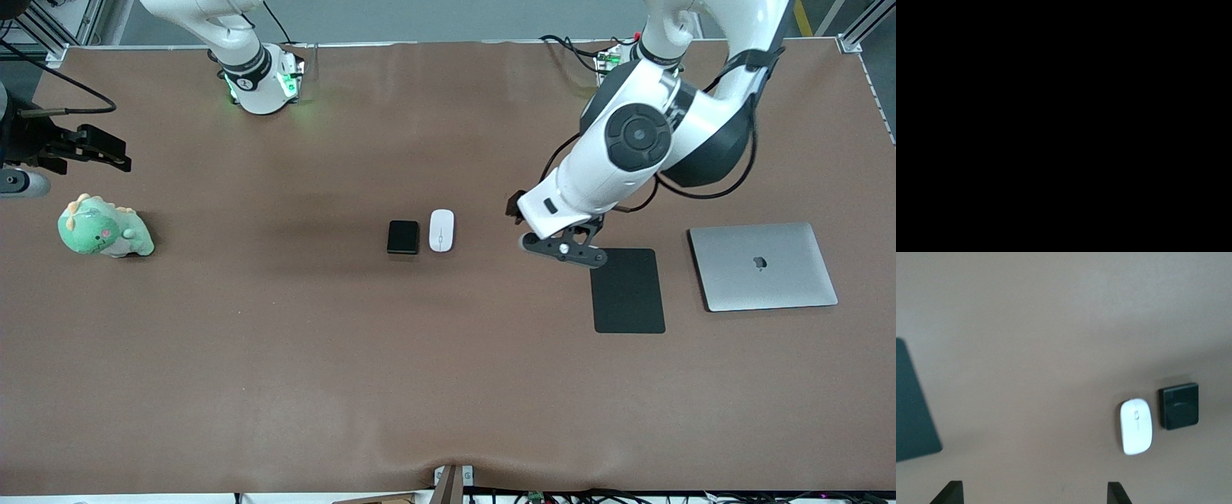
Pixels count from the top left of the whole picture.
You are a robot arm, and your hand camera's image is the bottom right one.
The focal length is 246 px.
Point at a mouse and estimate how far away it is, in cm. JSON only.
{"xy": [1136, 425], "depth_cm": 45.8}
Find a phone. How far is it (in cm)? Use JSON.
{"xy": [1179, 405], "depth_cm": 46.8}
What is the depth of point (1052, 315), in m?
0.41
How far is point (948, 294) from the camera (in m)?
0.39
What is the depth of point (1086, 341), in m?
0.43
